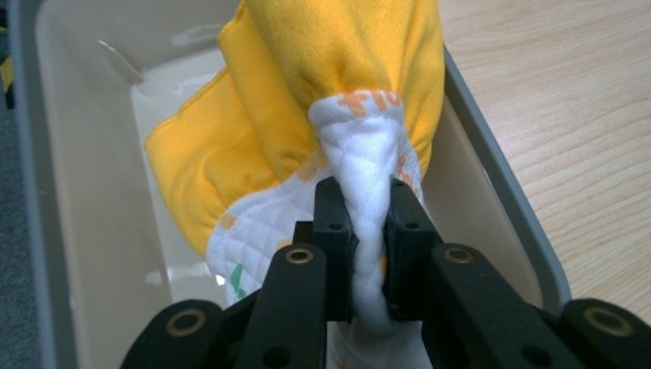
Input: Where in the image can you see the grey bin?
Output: <46, 191>
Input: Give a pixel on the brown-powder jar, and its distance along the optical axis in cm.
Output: brown-powder jar not visible
